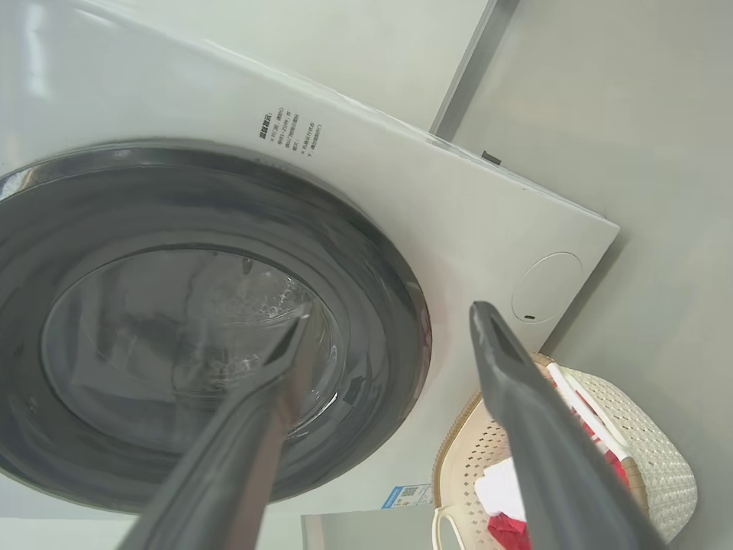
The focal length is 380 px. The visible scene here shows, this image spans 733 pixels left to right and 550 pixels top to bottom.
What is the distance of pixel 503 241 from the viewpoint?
0.445m

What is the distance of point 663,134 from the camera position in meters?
0.496

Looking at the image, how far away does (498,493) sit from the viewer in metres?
0.442

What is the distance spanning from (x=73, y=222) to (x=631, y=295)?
622 mm

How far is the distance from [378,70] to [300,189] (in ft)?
2.304

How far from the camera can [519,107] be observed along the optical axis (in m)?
0.851

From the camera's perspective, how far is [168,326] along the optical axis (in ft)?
1.457

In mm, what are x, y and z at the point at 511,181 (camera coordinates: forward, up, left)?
(416, 105, -162)

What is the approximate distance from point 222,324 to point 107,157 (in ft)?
0.696

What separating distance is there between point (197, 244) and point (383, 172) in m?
0.189

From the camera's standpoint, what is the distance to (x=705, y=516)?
326 millimetres

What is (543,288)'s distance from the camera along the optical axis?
0.489 metres

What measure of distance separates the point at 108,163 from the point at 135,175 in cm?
1.9

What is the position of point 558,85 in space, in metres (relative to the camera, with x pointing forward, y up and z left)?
(0.741, 0.383, -0.385)

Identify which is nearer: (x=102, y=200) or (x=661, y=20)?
(x=102, y=200)

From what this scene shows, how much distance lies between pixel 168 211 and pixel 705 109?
25.07 inches

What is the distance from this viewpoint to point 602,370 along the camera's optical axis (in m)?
0.486

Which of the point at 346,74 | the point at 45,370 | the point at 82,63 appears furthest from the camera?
the point at 346,74

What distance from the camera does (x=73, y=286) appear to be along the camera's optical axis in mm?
372

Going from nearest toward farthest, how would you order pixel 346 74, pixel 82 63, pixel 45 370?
pixel 82 63 → pixel 45 370 → pixel 346 74

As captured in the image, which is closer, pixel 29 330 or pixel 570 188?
pixel 29 330

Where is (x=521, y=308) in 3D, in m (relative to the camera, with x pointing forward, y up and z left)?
(0.495, -0.045, -0.212)

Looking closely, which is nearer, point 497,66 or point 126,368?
point 126,368
